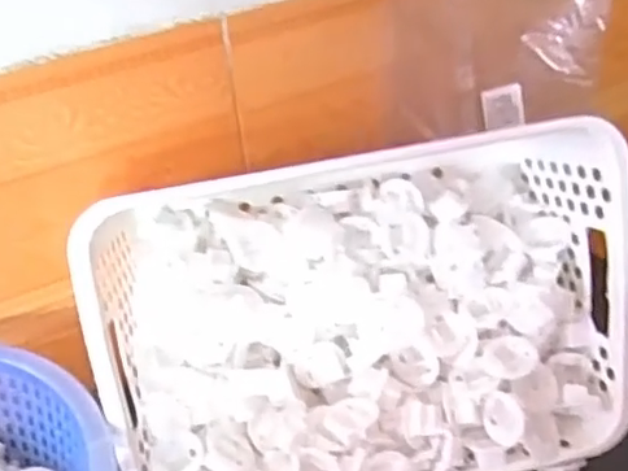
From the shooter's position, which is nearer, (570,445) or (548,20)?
(570,445)

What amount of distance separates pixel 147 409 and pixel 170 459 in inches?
1.34

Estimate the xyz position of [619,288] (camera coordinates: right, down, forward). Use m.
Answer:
(0.181, 0.032, 0.441)

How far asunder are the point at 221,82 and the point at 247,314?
16.5cm

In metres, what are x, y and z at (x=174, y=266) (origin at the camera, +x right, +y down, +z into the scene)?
(-0.087, 0.020, 0.459)

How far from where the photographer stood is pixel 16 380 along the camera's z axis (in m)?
0.45

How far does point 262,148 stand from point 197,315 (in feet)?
0.51

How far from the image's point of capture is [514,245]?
18.92 inches

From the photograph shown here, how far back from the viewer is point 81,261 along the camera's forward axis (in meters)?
0.38

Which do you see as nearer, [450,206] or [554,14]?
[450,206]

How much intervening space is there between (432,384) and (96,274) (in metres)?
0.22

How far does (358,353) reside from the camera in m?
0.46

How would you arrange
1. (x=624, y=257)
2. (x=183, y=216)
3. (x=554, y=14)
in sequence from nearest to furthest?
(x=624, y=257) < (x=183, y=216) < (x=554, y=14)

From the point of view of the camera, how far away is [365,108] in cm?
58.1

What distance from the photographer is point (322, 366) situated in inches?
17.92

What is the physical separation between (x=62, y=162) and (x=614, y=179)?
0.34m

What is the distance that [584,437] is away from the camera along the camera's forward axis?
0.46 m

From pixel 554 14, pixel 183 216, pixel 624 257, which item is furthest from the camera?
pixel 554 14

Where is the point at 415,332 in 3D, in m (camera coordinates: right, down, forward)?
(0.063, 0.061, 0.454)

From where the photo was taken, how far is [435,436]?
450mm

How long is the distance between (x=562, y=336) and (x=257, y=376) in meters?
0.20

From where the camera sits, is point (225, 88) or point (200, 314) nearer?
point (200, 314)

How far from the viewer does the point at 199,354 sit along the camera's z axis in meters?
0.46
